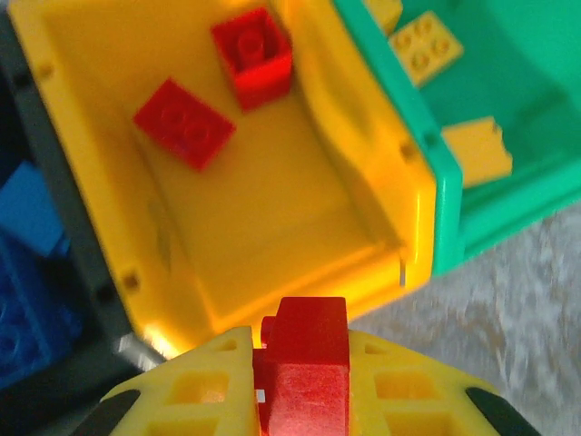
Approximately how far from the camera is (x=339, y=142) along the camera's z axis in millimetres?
180

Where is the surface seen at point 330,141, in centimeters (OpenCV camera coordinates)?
(1.9, -4.1, 19.0)

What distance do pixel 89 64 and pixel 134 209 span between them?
8.0 centimetres

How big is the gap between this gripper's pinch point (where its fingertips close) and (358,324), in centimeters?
12.0

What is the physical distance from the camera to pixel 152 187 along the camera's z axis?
0.192m

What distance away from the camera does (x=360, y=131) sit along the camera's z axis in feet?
0.508

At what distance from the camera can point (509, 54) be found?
8.18 inches

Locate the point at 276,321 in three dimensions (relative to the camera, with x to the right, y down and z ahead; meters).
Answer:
(-0.004, 0.025, 0.085)

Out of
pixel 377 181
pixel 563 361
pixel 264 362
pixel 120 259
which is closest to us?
pixel 264 362

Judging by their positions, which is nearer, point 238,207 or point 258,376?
point 258,376

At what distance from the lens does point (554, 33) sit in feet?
0.594

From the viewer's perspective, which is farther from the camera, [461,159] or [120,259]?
[461,159]

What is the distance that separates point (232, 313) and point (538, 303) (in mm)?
181

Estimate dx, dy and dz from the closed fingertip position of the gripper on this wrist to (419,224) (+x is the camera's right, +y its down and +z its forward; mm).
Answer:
(51, -32, 55)

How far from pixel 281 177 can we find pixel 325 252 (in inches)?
2.01

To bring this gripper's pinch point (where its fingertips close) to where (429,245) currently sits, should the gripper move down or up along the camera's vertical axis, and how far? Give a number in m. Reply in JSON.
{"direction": "up", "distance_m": 0.023}

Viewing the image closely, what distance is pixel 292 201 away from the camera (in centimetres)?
20.9

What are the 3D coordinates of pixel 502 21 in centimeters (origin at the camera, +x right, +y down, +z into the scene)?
(12.0, -11.4, 20.4)

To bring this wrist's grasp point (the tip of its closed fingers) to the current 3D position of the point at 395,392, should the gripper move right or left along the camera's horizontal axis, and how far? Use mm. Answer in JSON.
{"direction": "right", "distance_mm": 18}

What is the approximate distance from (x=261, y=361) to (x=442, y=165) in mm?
102

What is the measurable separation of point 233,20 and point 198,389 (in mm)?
176

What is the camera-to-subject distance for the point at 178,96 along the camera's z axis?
19.3cm

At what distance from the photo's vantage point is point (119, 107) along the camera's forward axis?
19.6 centimetres

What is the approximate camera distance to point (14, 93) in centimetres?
13.6

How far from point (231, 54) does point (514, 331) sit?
8.83 inches

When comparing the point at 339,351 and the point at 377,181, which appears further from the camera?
the point at 377,181

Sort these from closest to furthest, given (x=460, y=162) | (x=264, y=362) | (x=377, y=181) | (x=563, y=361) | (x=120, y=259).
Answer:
(x=264, y=362)
(x=120, y=259)
(x=377, y=181)
(x=460, y=162)
(x=563, y=361)
